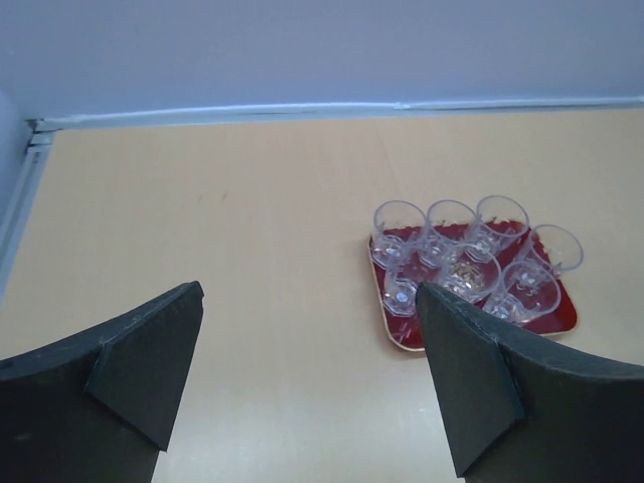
**Question:** From where this photo was taken, how far away is the dark red tray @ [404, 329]? Round it.
**Answer:** 0.45 metres

**Question:** Relative to the gripper, how far over to the left or right is the dark red tray? Round it.
**Answer:** right by 0.10 metres

